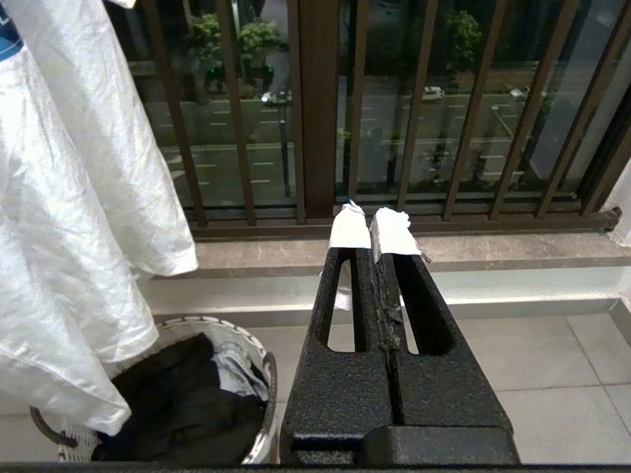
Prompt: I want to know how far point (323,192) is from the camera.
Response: 41.8 in.

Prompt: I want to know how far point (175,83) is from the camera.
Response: 34.8 in.

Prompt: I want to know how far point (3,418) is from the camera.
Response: 42.2 in.

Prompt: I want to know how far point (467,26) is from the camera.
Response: 31.4 in.

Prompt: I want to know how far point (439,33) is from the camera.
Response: 31.8 in.

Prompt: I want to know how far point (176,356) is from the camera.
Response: 34.9 in.

